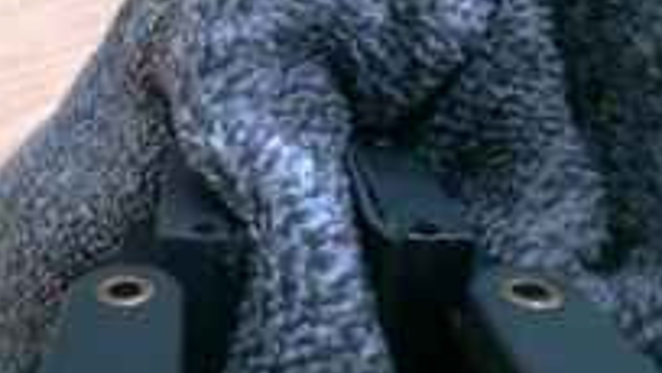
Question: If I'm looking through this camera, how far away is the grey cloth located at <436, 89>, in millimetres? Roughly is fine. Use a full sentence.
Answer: The grey cloth located at <436, 89> lies at roughly 105 millimetres from the camera.

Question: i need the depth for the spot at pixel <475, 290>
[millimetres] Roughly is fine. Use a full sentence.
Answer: The camera sees the spot at pixel <475, 290> at a depth of 78 millimetres.

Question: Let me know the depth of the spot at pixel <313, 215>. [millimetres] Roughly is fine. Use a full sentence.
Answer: In this image, the depth of the spot at pixel <313, 215> is roughly 87 millimetres.

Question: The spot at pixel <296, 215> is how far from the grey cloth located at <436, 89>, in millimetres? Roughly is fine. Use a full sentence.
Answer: Measured point to point, the grey cloth located at <436, 89> and the spot at pixel <296, 215> are 32 millimetres apart.

